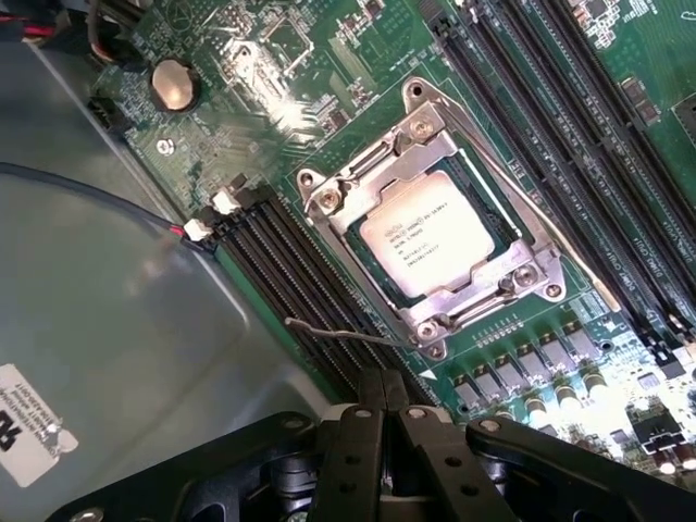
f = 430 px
The thin socket lever at (348, 334) has a depth from the camera of 20.0 cm.
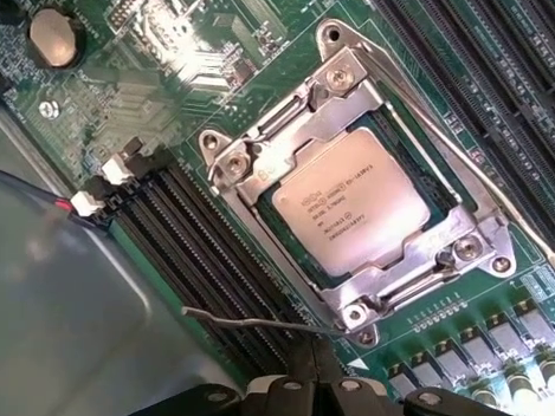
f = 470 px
The surface at (438, 407) has a depth from the camera of 9.7 cm.
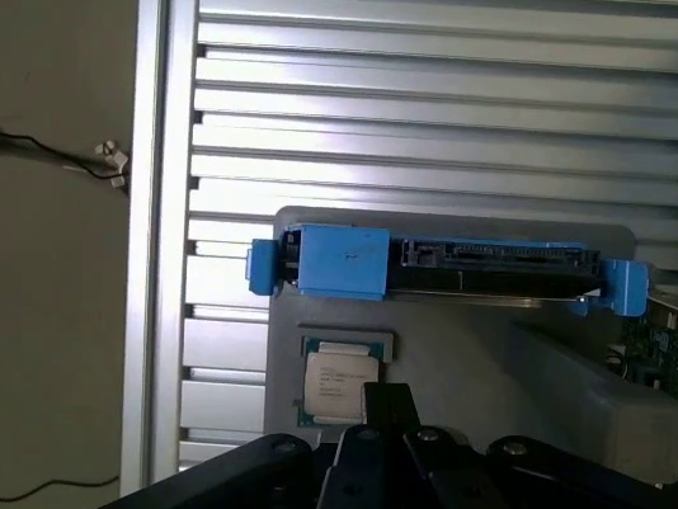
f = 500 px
The hard drive at (450, 263) has a depth from the camera of 14.9 cm.
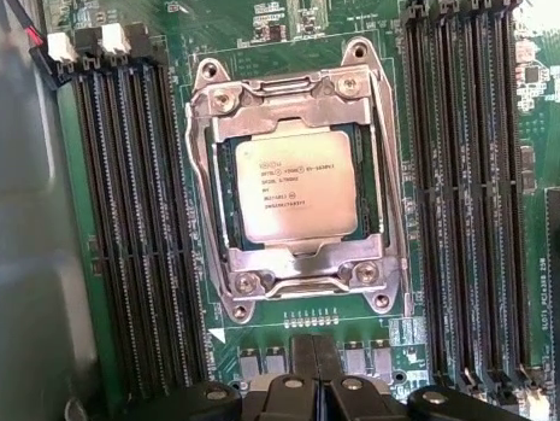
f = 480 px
The cpu at (295, 185) has a depth from the camera of 17.6 cm.
